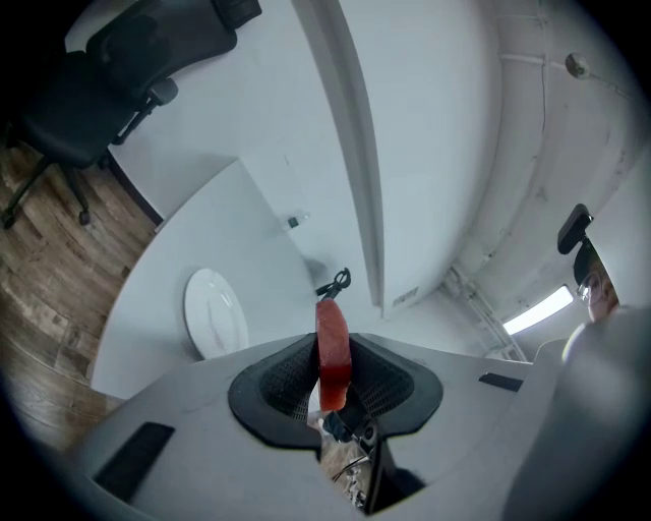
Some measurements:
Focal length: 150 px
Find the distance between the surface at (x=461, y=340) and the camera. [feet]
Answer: 7.4
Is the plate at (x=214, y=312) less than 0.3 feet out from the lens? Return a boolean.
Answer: False
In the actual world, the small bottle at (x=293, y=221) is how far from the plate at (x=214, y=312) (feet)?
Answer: 2.9
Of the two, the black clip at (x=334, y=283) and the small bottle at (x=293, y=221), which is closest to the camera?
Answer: small bottle
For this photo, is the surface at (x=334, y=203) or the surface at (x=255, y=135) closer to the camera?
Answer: surface at (x=255, y=135)
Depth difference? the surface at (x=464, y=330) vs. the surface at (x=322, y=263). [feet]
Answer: 2.9
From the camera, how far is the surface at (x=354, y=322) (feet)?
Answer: 9.4
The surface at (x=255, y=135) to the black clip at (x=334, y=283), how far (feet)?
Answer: 3.6
